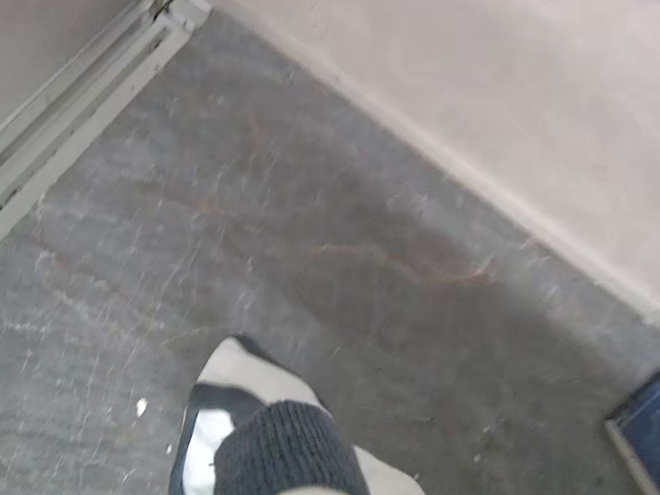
Between the spot at x=370, y=64 and the spot at x=157, y=331, the lens is nearest to the spot at x=157, y=331.
A straight line from the spot at x=289, y=32 to the spot at x=157, y=331 would be 31.3 centimetres long.
The vector from the spot at x=370, y=64 to the spot at x=570, y=147 has a length of 20.7 centimetres.
Relative to the camera, the spot at x=465, y=410 sits at a depth of 43.6 centimetres.
Checking the spot at x=570, y=147 against the spot at x=265, y=234, the farther from the camera turns out to be the spot at x=570, y=147.
